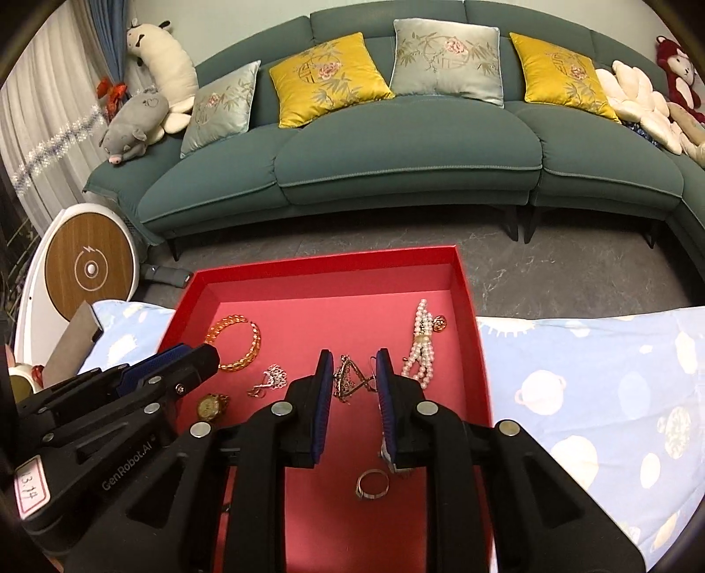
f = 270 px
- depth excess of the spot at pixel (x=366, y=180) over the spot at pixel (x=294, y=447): 561 mm
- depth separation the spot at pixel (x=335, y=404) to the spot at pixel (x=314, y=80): 592 mm
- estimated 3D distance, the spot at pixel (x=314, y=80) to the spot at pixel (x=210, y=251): 847 mm
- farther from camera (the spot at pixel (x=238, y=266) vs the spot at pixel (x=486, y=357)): the spot at pixel (x=238, y=266)
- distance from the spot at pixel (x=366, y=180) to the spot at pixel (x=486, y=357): 551 mm
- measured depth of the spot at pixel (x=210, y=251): 1106 mm
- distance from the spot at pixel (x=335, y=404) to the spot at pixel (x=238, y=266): 145 mm
